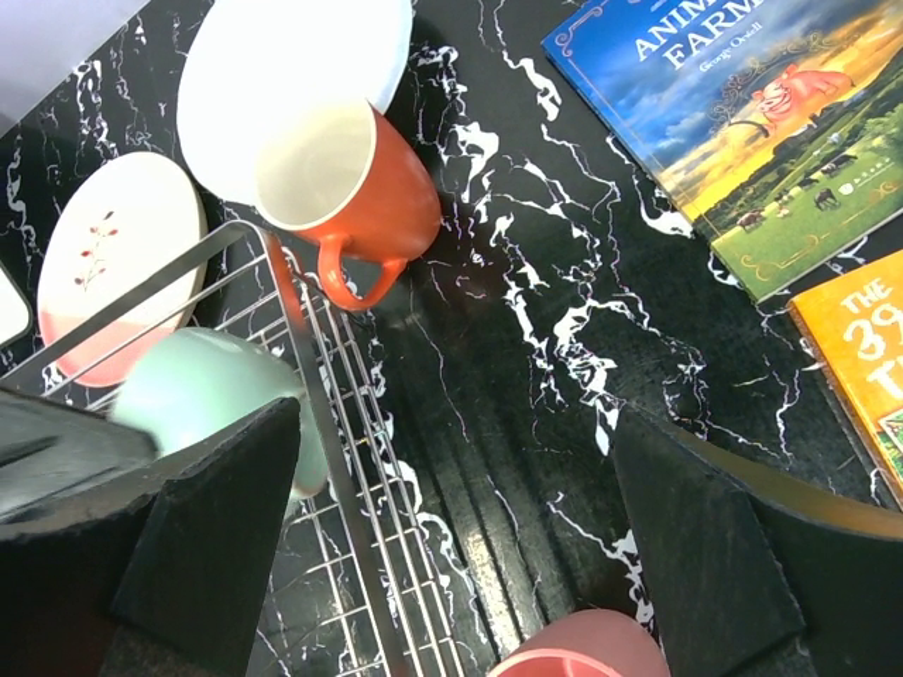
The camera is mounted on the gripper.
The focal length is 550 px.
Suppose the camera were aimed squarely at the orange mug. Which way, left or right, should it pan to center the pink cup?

right

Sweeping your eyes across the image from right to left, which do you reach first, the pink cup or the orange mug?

the pink cup

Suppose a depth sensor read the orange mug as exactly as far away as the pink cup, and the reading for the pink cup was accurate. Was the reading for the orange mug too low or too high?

too low

